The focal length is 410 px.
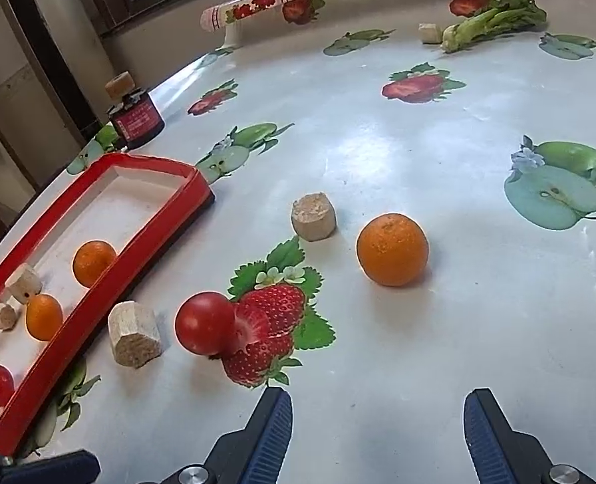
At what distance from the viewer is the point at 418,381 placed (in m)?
0.159

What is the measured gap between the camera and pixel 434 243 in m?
0.208

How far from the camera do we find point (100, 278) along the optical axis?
0.248m

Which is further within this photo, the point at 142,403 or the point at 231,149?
the point at 231,149

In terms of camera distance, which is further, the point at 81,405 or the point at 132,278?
the point at 132,278

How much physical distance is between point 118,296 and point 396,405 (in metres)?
0.199

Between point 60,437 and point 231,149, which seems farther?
point 231,149

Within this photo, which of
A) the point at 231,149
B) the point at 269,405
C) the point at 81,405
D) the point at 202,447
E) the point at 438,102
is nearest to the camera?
the point at 269,405

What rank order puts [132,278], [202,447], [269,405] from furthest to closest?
[132,278] > [202,447] > [269,405]

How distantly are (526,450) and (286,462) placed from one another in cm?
11.0

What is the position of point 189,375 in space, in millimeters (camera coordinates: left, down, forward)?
(60, 69, 205)

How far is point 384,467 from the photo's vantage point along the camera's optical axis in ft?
0.455

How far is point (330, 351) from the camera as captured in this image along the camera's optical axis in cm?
18.5

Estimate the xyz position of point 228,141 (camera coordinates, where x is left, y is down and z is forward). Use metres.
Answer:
(0.068, -0.096, 0.382)

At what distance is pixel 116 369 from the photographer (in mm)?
228

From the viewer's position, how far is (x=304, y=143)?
32.7cm

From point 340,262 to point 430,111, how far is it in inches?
6.41

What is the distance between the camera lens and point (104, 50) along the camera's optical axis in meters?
1.904

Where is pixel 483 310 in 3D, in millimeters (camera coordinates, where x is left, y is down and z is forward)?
(-84, 30, 171)

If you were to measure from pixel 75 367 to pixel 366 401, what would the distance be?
0.668ft

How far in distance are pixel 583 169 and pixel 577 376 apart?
0.145 metres

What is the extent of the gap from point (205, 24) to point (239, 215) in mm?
465

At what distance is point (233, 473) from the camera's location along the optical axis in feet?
0.253
